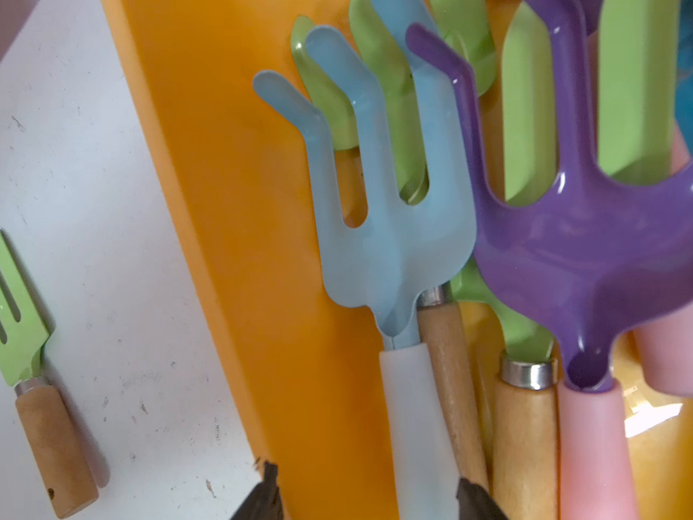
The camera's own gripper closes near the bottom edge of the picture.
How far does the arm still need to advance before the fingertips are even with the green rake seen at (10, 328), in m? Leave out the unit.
0.161
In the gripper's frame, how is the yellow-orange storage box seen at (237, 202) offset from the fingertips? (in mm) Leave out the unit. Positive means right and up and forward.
-40, 61, 55
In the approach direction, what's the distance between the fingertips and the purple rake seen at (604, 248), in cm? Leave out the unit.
3.3
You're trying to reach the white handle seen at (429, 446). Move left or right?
right
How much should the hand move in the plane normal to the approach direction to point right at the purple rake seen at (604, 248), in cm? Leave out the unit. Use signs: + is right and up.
6.6, 5.4
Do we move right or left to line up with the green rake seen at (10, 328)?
left
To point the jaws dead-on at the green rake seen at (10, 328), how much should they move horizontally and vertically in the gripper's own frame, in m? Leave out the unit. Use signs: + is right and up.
-0.253, -0.048
